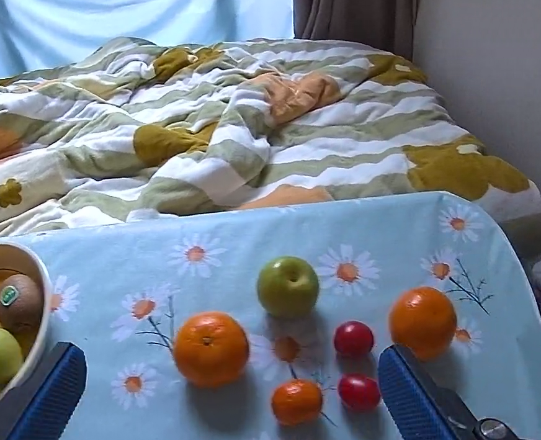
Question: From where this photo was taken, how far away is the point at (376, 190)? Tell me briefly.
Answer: Close to 24.6 inches.

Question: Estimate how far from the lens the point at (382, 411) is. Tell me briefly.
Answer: 10.3 inches or so.

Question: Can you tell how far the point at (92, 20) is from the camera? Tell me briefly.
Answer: About 48.8 inches.

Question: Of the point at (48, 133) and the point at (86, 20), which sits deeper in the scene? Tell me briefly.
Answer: Probably the point at (86, 20).

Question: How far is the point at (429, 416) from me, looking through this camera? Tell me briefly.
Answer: 3.1 inches or so.

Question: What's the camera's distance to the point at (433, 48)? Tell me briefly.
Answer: Approximately 44.2 inches.

